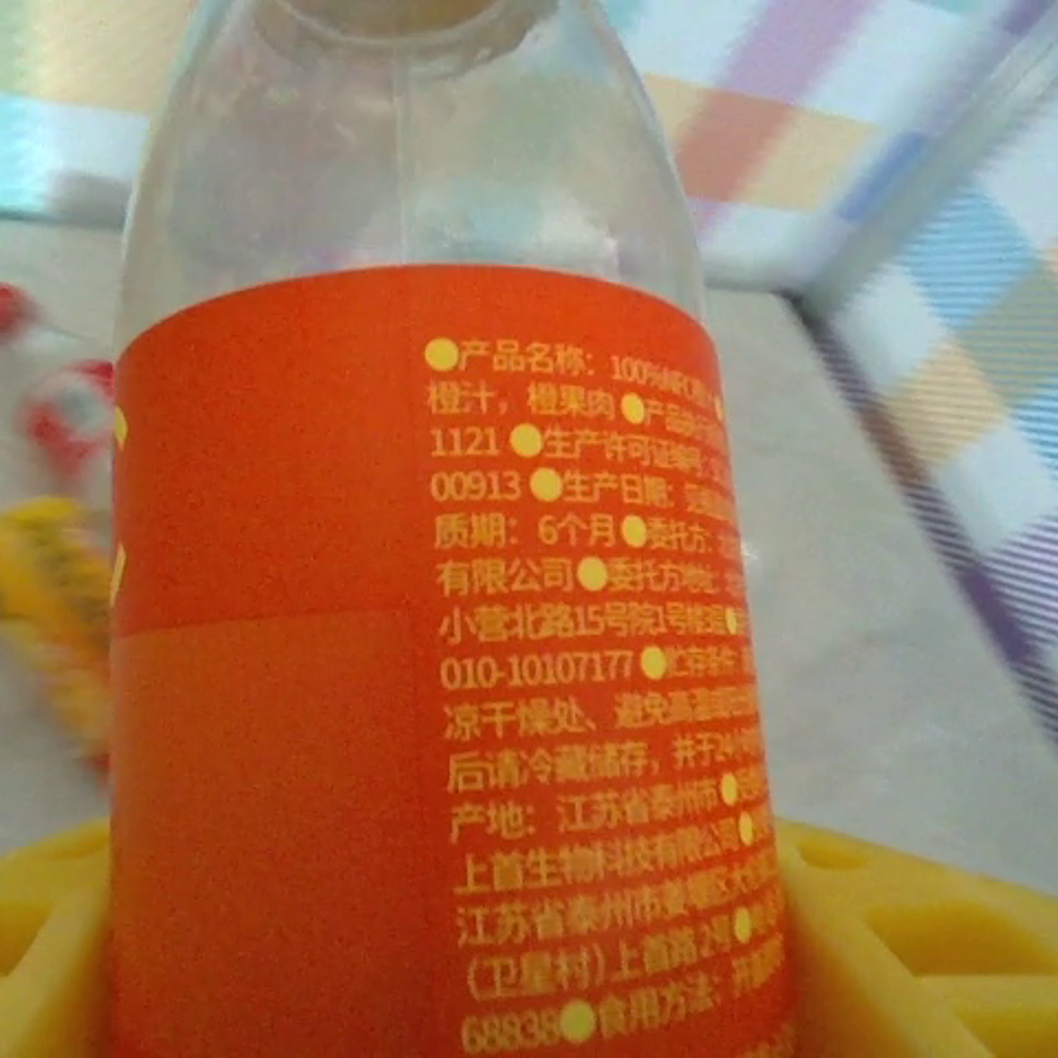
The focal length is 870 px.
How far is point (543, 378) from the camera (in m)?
0.058
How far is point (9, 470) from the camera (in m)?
0.384
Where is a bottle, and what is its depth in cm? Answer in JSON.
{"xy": [439, 776], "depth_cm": 5.1}
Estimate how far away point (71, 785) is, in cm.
37.3
